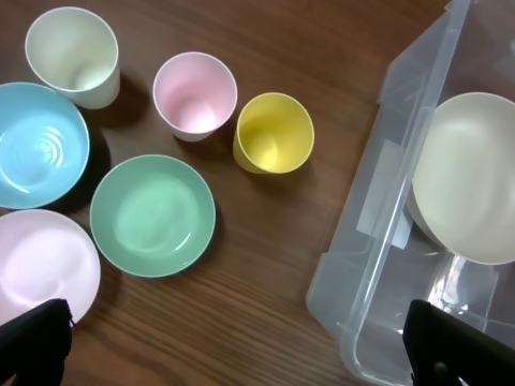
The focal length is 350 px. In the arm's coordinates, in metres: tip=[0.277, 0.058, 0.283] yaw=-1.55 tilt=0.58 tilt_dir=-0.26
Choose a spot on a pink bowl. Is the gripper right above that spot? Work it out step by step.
Pink bowl: pixel (30, 264)
Where the gripper would land: (191, 250)
Gap right in the picture ≈ -0.162 m
Gap up in the picture ≈ -0.016 m
Picture right, in the arm's axes = (cos(yaw), sin(yaw)) = (cos(-1.55), sin(-1.55)) = (0.021, -1.000)
Picture up, in the arm's axes = (-sin(yaw), cos(yaw)) = (1.000, 0.021)
Move = gap right · picture right + gap up · picture up = -0.162 · (0.021, -1.000) + (-0.016) · (1.000, 0.021) = (-0.019, 0.162) m
New position = tip + move = (0.277, 0.058) + (-0.019, 0.162) = (0.258, 0.220) m
Distance to move = √((-0.019)² + 0.162²) = 0.163 m
Lined up (within 0.02 m)? 0.163 ≥ 0.02, so no
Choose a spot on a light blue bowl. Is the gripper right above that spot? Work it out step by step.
Light blue bowl: pixel (20, 134)
Where the gripper would land: (191, 250)
Gap right in the picture ≈ -0.180 m
Gap up in the picture ≈ 0.118 m
Picture right, in the arm's axes = (cos(yaw), sin(yaw)) = (cos(-1.55), sin(-1.55)) = (0.021, -1.000)
Picture up, in the arm's axes = (-sin(yaw), cos(yaw)) = (1.000, 0.021)
Move = gap right · picture right + gap up · picture up = -0.180 · (0.021, -1.000) + 0.118 · (1.000, 0.021) = (0.114, 0.182) m
New position = tip + move = (0.277, 0.058) + (0.114, 0.182) = (0.391, 0.240) m
Distance to move = √(0.114² + 0.182²) = 0.215 m
Lined up (within 0.02 m)? 0.215 ≥ 0.02, so no
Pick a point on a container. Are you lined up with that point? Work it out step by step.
Container: pixel (500, 47)
Where the gripper would land: (191, 250)
Gap right in the picture ≈ 0.326 m
Gap up in the picture ≈ 0.223 m
Picture right, in the arm's axes = (cos(yaw), sin(yaw)) = (cos(-1.55), sin(-1.55)) = (0.021, -1.000)
Picture up, in the arm's axes = (-sin(yaw), cos(yaw)) = (1.000, 0.021)
Move = gap right · picture right + gap up · picture up = 0.326 · (0.021, -1.000) + 0.223 · (1.000, 0.021) = (0.230, -0.321) m
New position = tip + move = (0.277, 0.058) + (0.230, -0.321) = (0.507, -0.263) m
Distance to move = √(0.230² + (-0.321)²) = 0.395 m
Lined up (within 0.02 m)? 0.395 ≥ 0.02, so no
